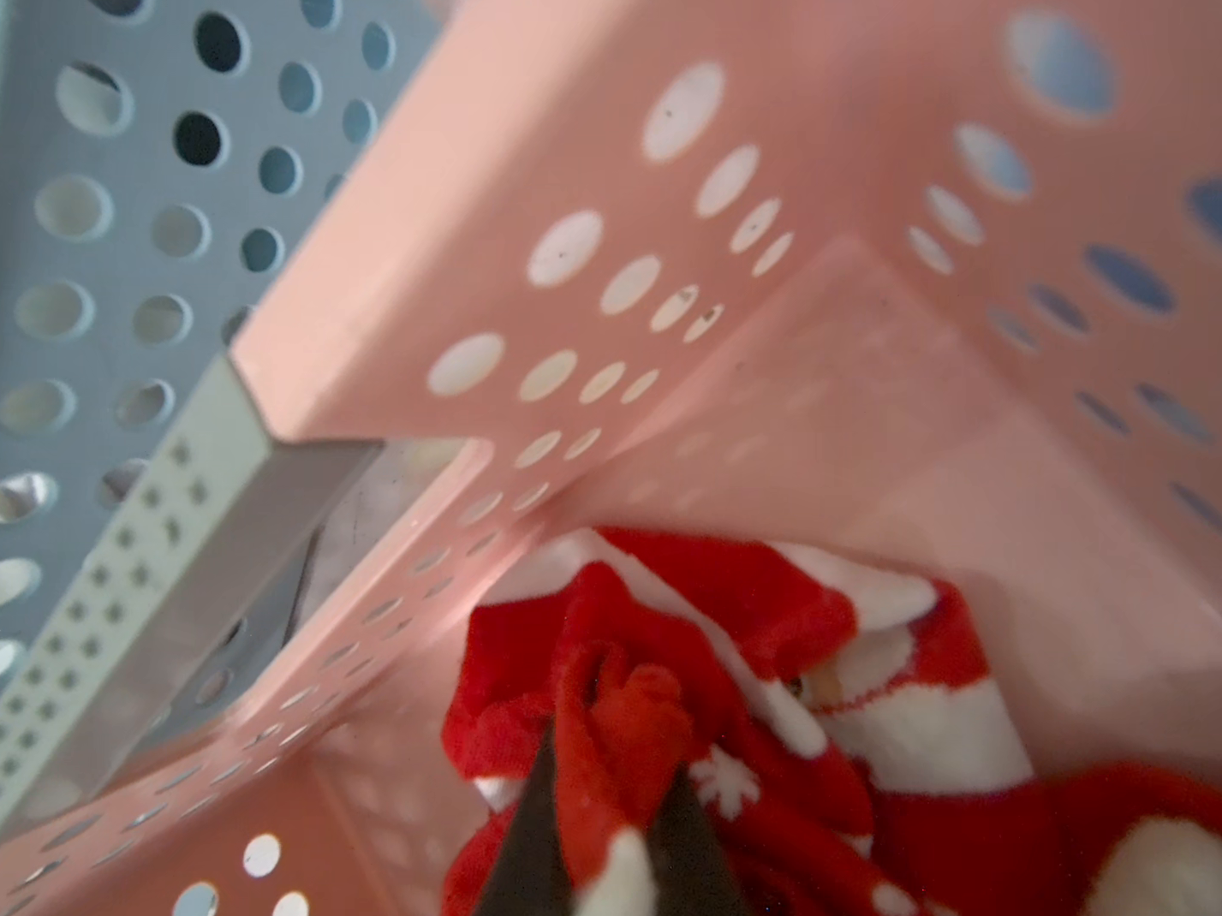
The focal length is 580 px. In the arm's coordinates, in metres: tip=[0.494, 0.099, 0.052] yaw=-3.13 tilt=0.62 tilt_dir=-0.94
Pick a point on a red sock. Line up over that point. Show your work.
Red sock: at (621, 711)
Spot straight below the gripper: (654, 671)
Offset right in the picture ~ 0.009 m (as if seen from straight overhead; perspective puts the point's pixel left of the landing spot)
Offset up in the picture ~ 0.012 m (as if seen from straight overhead; perspective puts the point's pixel below the landing spot)
Picture right, in the arm's axes = (cos(yaw), sin(yaw)) = (cos(-3.13), sin(-3.13)) = (-1.000, -0.012)
Picture up, in the arm's axes = (-sin(yaw), cos(yaw)) = (0.012, -1.000)
Move = offset right * picture right + offset up * picture up = 0.009 * (-1.000, -0.012) + 0.012 * (0.012, -1.000) = (-0.009, -0.012) m
Goal = tip + move = (0.494, 0.099) + (-0.009, -0.012) = (0.485, 0.087) m
Length of the move = sqrt((-0.009)**2 + (-0.012)**2) = 0.015 m
Already lined up (within 0.02 m)? 0.015 < 0.02, so yes
